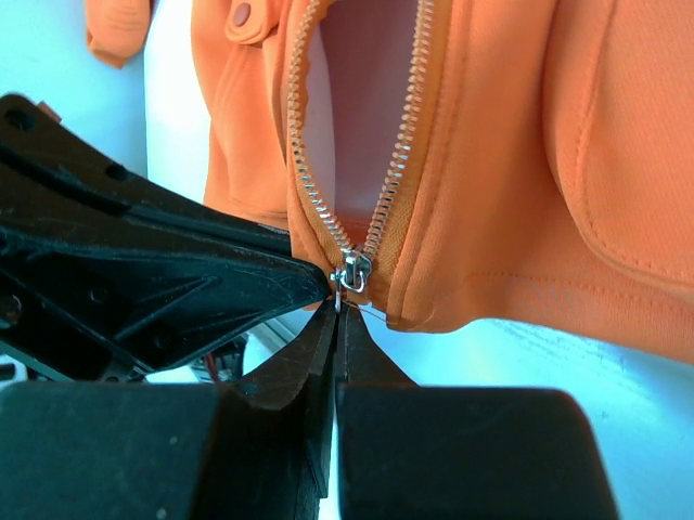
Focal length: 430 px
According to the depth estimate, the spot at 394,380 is 0.080 meters from the camera.
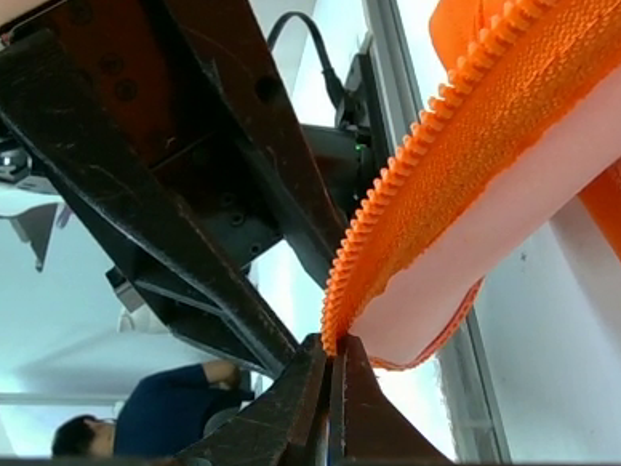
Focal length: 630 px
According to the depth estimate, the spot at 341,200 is 0.397 meters from the camera.
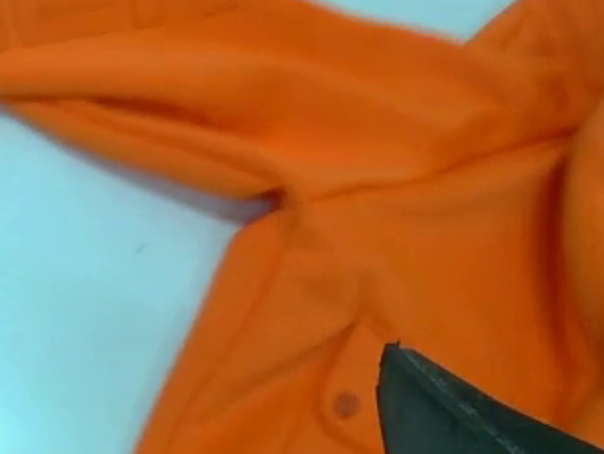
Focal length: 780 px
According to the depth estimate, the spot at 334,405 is 0.465 meters from the camera.
